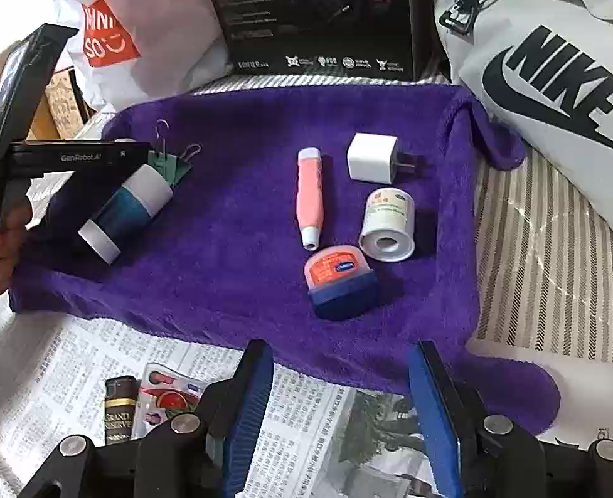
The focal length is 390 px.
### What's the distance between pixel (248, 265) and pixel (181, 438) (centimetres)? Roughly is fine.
16 centimetres

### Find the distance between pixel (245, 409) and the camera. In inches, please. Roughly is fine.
3 inches

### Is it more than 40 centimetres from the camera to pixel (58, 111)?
Yes

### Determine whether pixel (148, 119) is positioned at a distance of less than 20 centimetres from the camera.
No

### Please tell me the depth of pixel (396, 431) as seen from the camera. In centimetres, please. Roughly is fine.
16 centimetres

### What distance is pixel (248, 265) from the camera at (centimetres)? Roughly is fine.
23 centimetres

